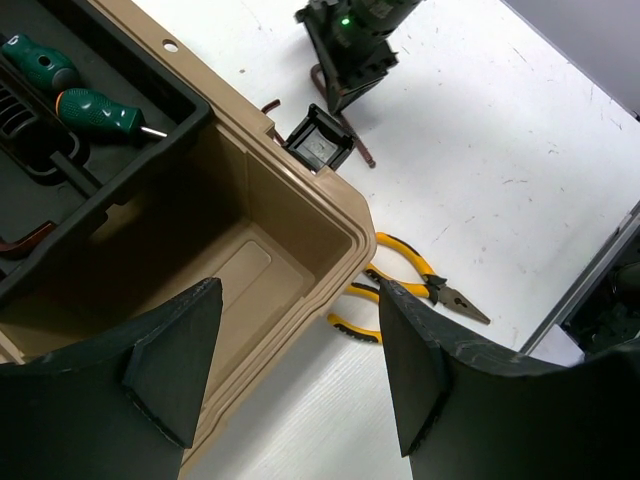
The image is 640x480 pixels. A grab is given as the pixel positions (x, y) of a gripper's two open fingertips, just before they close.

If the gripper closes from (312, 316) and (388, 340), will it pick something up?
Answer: No

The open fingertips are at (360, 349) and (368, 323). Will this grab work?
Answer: Yes

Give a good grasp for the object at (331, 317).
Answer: [[343, 351], [362, 312]]

